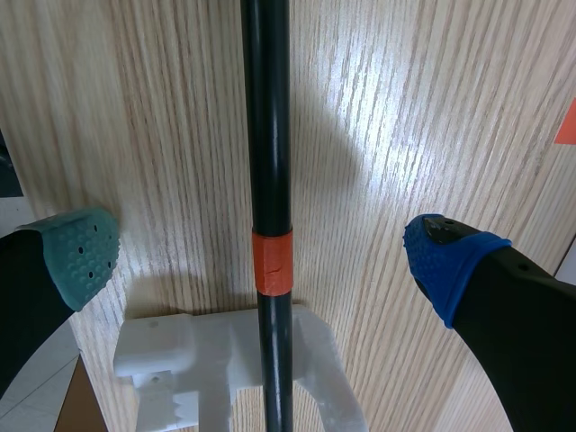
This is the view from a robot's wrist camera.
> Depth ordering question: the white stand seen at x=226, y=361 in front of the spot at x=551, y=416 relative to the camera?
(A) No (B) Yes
A
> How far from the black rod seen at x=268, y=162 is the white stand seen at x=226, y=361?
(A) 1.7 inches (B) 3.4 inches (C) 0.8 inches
B
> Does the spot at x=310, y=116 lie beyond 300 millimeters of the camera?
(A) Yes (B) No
B
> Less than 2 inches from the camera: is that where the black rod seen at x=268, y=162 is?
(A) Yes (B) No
B
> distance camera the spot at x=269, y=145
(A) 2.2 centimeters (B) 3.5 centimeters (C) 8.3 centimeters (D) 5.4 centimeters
C
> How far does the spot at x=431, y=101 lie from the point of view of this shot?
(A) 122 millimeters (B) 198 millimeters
A
